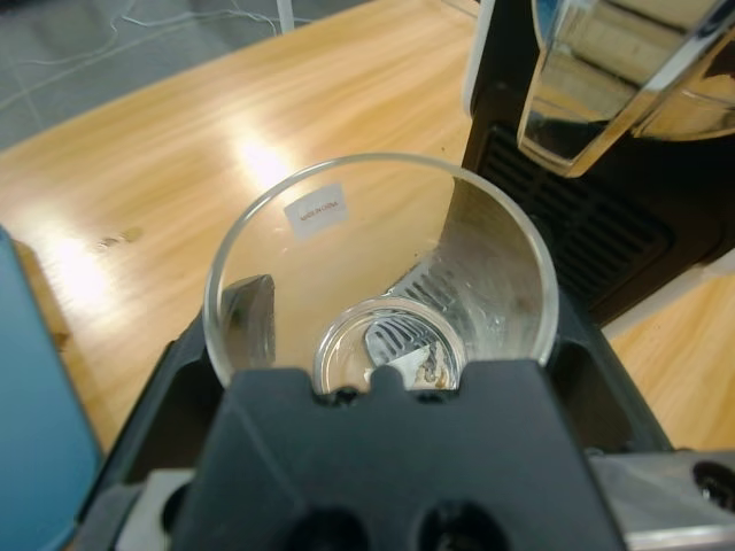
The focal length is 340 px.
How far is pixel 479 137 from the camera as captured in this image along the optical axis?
12.4 centimetres

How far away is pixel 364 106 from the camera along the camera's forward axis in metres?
0.309

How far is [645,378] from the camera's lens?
0.193 meters

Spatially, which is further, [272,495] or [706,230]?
[706,230]

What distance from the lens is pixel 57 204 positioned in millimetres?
248

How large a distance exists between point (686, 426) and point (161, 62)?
2287 millimetres

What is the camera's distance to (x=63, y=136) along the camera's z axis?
0.286m

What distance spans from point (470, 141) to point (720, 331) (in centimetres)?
21.0

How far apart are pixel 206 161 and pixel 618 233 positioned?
0.283m

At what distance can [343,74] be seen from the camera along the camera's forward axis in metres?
0.333

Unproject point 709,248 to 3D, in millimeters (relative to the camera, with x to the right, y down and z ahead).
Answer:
(91, -13, 91)

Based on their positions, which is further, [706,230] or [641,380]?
[641,380]

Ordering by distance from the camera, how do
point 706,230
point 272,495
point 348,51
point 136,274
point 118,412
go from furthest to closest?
point 348,51 > point 136,274 > point 118,412 > point 706,230 > point 272,495

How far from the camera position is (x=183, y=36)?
1785 millimetres

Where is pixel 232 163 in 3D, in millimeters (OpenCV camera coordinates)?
(-114, -107, 271)

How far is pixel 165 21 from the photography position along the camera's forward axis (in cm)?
186.1

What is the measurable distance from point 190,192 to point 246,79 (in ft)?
0.489
